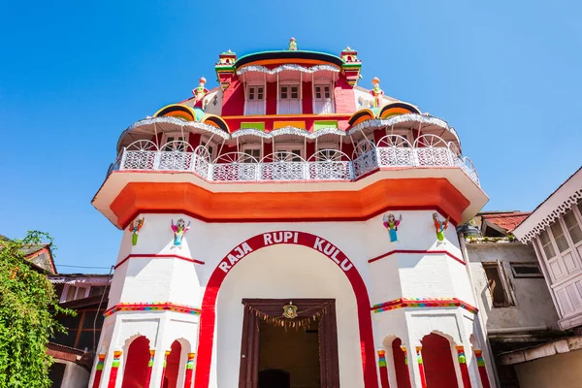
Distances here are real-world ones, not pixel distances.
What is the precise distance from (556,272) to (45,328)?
49.5 feet

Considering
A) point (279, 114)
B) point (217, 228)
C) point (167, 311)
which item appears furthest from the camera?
point (279, 114)

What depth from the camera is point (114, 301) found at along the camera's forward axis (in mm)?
11992

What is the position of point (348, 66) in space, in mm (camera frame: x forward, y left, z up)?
(18000, -2651, 5858)

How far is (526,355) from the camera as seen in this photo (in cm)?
1167

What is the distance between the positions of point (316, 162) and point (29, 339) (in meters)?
9.25

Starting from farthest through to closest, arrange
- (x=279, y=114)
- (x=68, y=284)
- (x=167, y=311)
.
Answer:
1. (x=68, y=284)
2. (x=279, y=114)
3. (x=167, y=311)

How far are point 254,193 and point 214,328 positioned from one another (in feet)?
14.6

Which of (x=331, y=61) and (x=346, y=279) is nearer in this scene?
(x=346, y=279)

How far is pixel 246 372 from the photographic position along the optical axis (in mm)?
11930

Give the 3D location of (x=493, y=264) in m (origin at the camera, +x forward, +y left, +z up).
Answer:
(14.34, -7.40, -2.57)

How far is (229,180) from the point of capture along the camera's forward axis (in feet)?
42.8

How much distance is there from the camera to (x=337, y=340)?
12352 millimetres

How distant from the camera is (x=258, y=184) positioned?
510 inches

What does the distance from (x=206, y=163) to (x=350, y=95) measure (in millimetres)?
7706

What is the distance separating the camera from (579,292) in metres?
11.5

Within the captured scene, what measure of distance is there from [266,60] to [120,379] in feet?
45.5

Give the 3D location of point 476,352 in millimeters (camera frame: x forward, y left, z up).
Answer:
(11172, -5295, -4521)

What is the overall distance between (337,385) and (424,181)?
269 inches

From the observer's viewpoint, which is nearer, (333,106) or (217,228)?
(217,228)

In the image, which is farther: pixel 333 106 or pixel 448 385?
pixel 333 106

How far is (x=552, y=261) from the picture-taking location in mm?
12734

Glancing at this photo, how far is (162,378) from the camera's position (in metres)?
10.6
